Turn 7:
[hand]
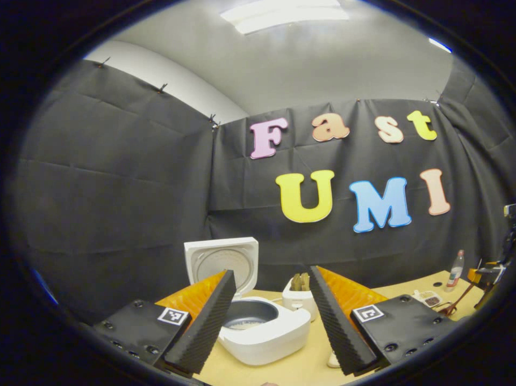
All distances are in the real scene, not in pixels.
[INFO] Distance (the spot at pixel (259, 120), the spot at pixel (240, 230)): 99.4 cm
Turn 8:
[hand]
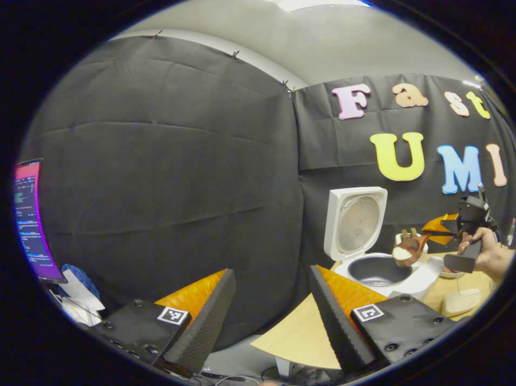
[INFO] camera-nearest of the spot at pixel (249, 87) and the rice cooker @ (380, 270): the rice cooker @ (380, 270)
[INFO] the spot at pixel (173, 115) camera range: 56.9 cm
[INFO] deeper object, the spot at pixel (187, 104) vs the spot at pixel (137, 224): the spot at pixel (187, 104)
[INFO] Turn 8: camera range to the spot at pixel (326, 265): 105.5 cm
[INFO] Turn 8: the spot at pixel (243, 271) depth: 84.5 cm
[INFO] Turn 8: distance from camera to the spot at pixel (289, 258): 110.5 cm
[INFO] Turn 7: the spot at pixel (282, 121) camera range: 119.6 cm
